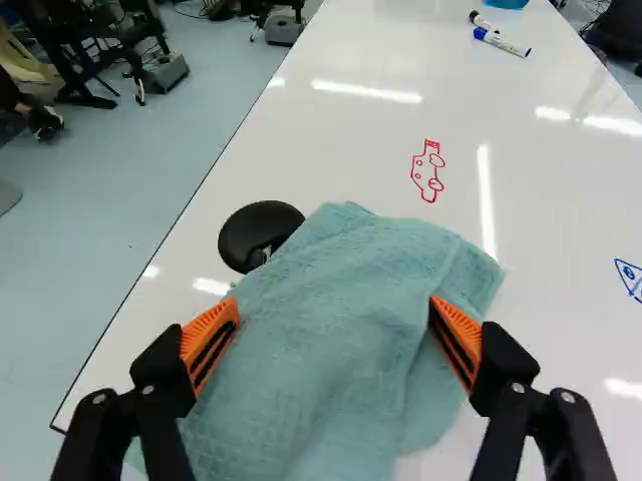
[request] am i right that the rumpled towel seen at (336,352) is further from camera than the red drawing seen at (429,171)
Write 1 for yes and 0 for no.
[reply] 0
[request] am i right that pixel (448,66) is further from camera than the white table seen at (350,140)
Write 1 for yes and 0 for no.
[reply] 1
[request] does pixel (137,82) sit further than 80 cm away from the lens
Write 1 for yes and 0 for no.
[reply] 1
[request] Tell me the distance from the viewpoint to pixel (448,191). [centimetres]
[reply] 26.7
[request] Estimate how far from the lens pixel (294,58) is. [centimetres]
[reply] 42.5
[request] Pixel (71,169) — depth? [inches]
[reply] 55.5
